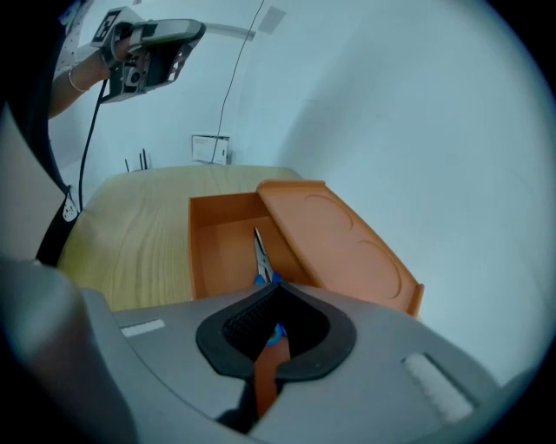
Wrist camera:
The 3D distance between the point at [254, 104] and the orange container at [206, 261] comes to 35.5 inches.
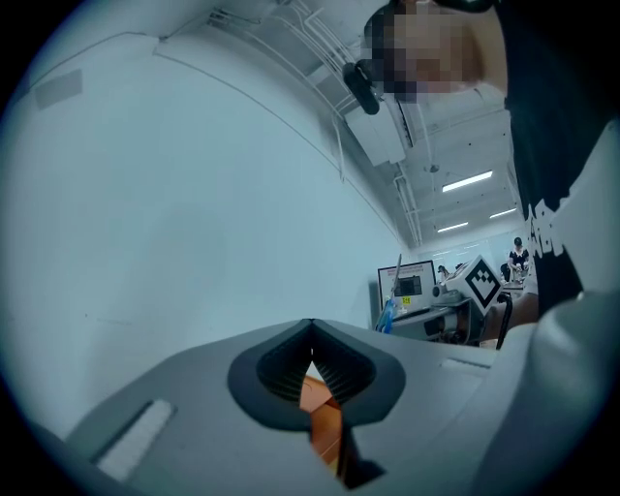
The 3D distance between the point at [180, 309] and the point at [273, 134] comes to 36.0 inches.
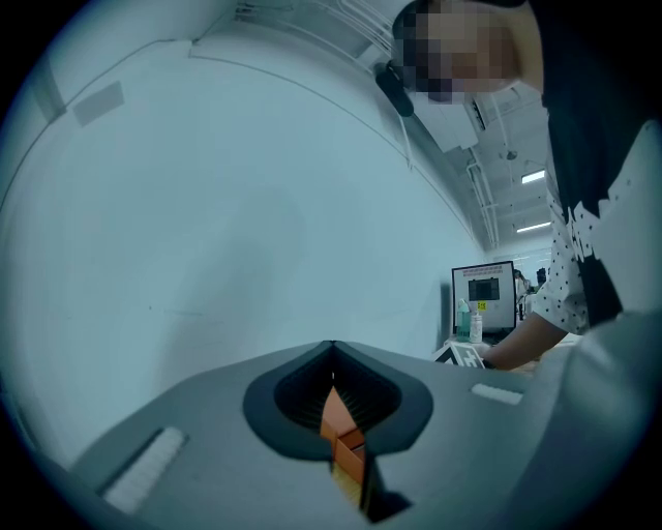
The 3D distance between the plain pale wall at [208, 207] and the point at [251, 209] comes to 4.6 inches.
